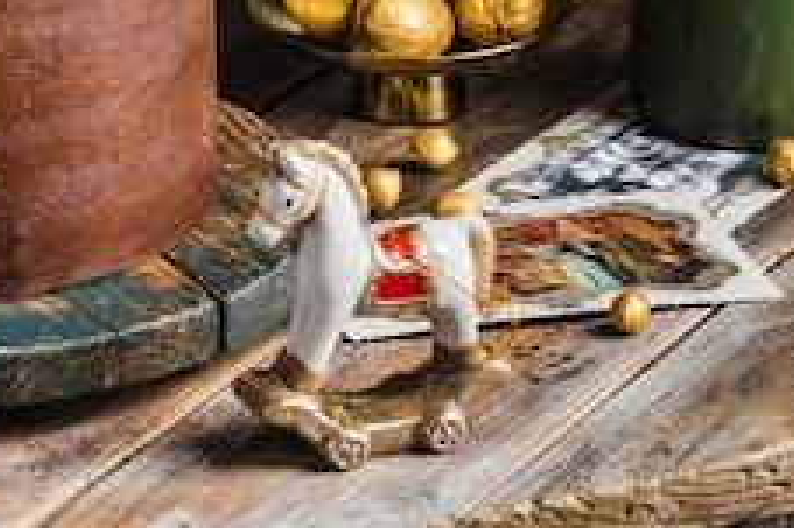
Would you say the white horse figurine is wider than 0.7 feet? -> no
At what distance from the camera does the white horse figurine appear? Answer in a sentence. -> The white horse figurine appears at a camera distance of 5.3 feet.
